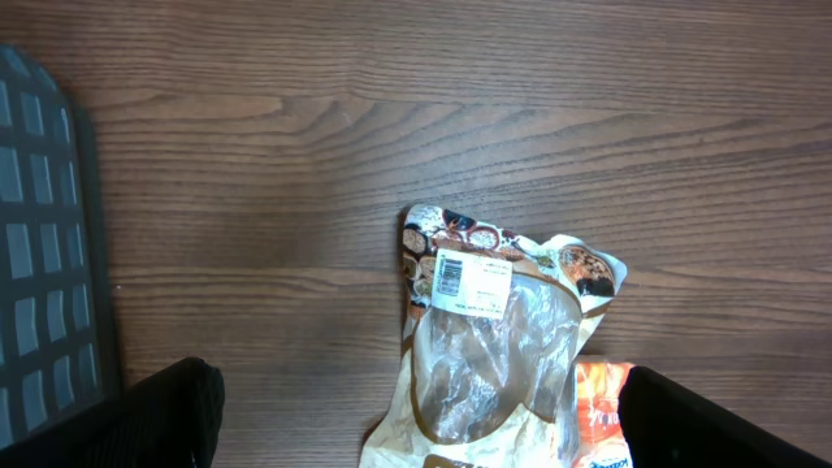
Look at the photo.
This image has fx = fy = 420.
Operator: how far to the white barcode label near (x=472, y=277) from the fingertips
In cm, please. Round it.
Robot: 18 cm
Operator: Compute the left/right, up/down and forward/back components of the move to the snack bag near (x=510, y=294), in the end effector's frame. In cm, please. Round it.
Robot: right: 6 cm, down: 8 cm and forward: 16 cm
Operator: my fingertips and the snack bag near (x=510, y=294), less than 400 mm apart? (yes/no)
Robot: yes
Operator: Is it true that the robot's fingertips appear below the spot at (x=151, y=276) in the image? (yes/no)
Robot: yes
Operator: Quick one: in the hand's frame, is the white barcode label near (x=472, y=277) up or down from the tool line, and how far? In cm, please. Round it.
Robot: down: 7 cm
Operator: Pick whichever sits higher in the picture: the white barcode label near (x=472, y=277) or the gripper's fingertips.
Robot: the white barcode label near (x=472, y=277)
